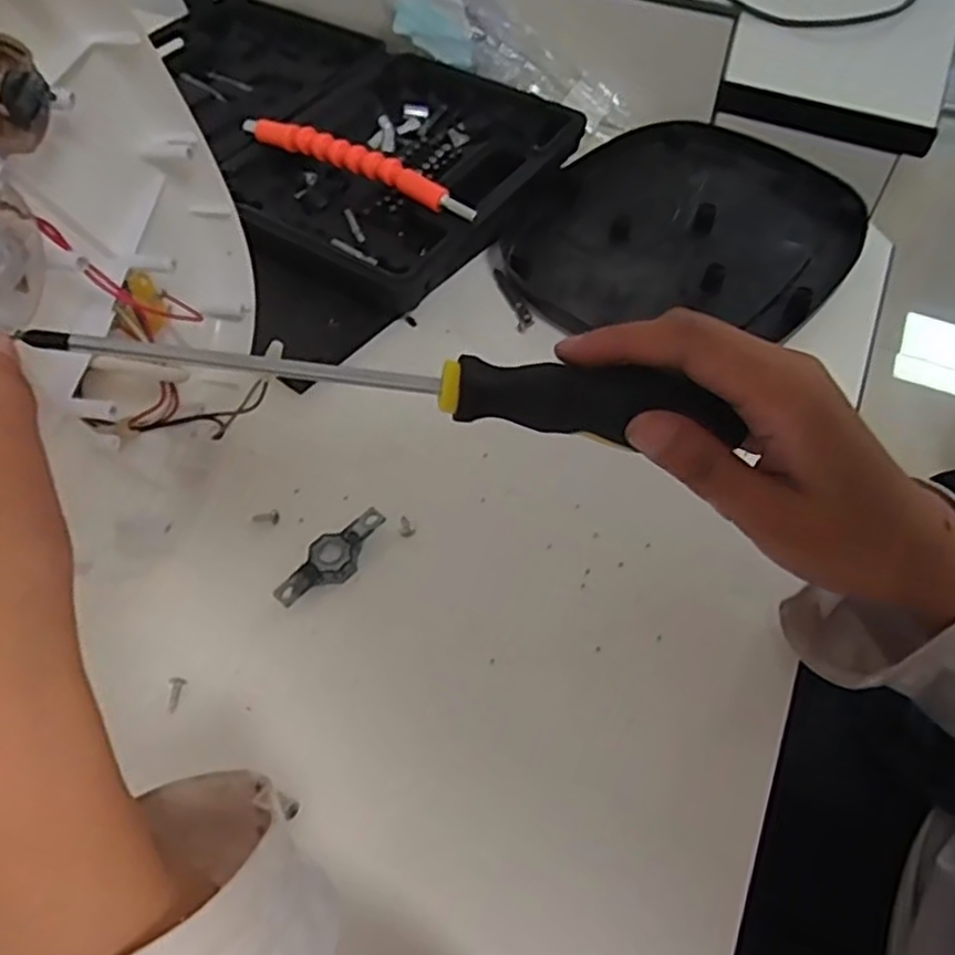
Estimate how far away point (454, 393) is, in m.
0.23
